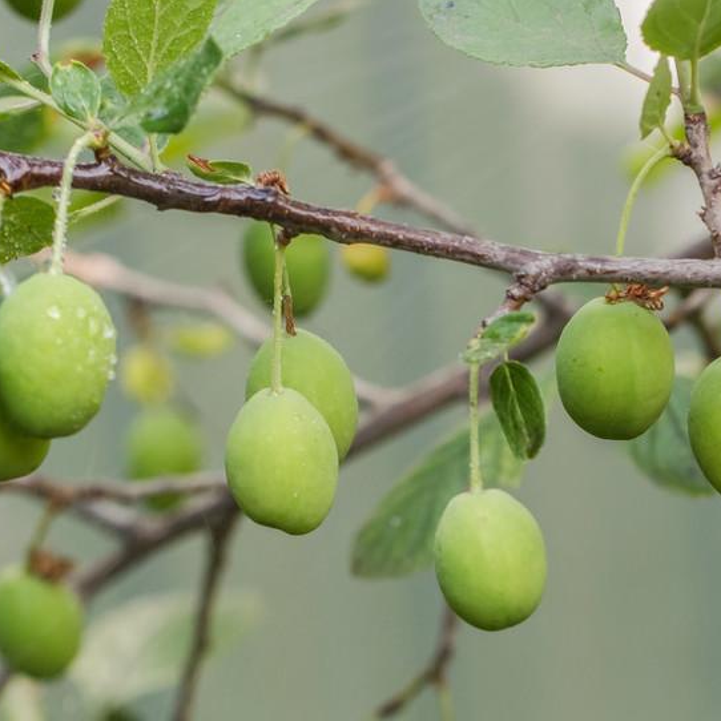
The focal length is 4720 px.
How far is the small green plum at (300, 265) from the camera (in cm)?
105.6
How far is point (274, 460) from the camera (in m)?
0.842
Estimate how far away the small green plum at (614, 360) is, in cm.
86.4
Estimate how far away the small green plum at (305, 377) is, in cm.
86.3
